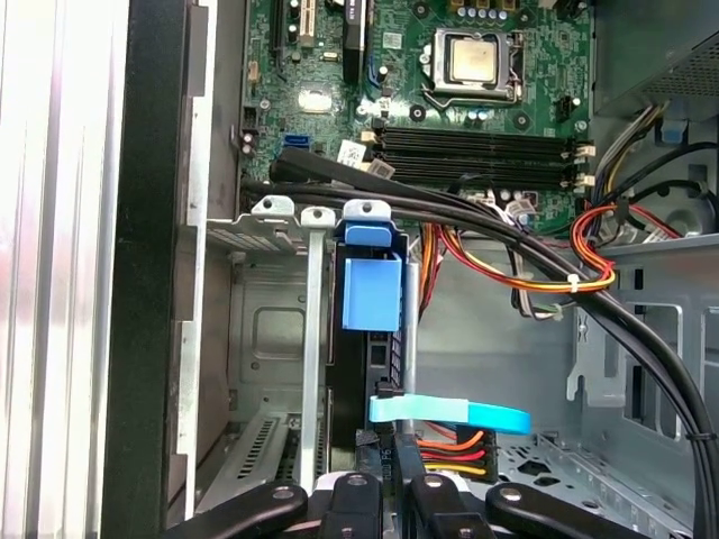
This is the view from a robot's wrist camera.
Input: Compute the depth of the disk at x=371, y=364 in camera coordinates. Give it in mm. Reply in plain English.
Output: The disk at x=371, y=364 has a depth from the camera of 167 mm.
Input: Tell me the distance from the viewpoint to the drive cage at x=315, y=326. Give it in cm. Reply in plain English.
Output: Relative to the camera, the drive cage at x=315, y=326 sits at a depth of 16.3 cm.
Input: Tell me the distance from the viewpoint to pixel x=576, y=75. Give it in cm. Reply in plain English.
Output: Pixel x=576, y=75 lies at roughly 31.9 cm from the camera.
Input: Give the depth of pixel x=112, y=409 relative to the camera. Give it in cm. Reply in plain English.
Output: Pixel x=112, y=409 has a depth from the camera of 13.9 cm.
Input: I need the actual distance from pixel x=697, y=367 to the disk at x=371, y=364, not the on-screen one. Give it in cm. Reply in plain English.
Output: The straight-line distance between pixel x=697, y=367 and the disk at x=371, y=364 is 16.8 cm.
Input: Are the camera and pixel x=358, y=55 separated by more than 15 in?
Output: no
